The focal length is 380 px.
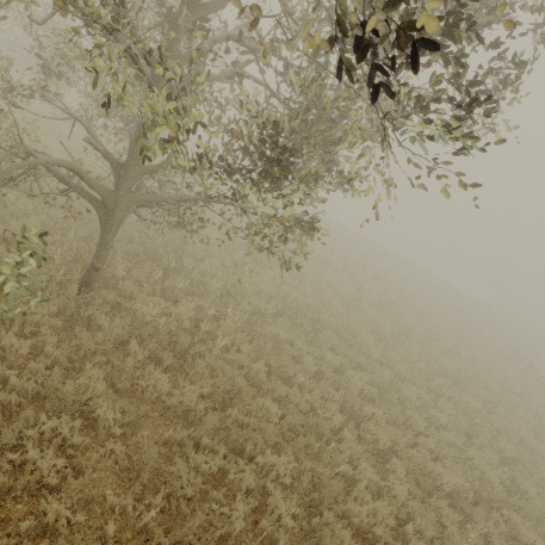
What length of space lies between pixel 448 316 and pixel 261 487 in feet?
70.7

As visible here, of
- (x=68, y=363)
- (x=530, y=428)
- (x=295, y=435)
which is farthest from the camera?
(x=530, y=428)

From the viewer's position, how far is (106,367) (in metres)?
5.78

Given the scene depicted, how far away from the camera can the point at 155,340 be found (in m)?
7.19

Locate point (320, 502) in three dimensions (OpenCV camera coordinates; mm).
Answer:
(756, 3735, 5980)

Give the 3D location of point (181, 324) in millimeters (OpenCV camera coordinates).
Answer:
(-2077, 1212, 8427)

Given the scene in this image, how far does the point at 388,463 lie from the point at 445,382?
22.8 ft

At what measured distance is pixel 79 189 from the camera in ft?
21.1

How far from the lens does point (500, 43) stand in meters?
4.78

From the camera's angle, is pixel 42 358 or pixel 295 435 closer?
pixel 42 358

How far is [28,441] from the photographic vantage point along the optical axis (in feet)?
13.6

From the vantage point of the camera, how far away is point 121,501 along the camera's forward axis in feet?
14.1

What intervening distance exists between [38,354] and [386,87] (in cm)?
612

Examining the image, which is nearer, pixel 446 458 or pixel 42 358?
pixel 42 358

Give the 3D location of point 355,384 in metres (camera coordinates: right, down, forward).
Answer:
(2.03, 2.81, 9.47)

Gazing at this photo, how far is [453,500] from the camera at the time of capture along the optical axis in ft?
26.0

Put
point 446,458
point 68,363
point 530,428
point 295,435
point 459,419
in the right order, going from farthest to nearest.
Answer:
point 530,428 → point 459,419 → point 446,458 → point 295,435 → point 68,363

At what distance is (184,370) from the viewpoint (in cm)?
729

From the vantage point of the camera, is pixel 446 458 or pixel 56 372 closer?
pixel 56 372

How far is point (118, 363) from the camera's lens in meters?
5.82

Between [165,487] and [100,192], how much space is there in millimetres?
4711
